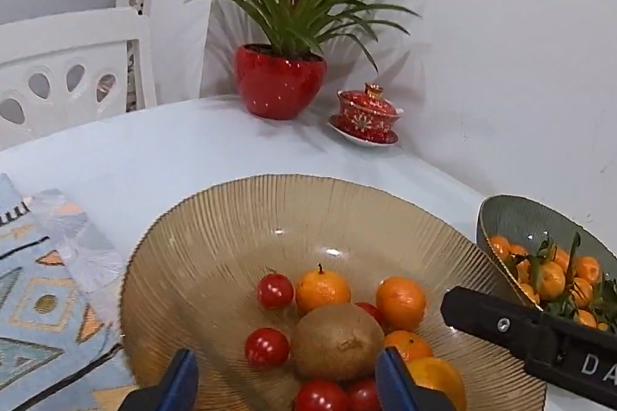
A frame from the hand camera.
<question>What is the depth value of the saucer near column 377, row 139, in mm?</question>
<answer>570 mm</answer>
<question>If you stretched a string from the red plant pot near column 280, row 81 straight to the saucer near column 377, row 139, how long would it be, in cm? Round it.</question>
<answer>18 cm</answer>
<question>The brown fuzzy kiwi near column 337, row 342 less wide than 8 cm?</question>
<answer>yes</answer>
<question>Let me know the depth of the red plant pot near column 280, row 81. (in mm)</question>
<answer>551 mm</answer>
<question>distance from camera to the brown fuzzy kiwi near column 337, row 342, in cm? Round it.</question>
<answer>22 cm</answer>
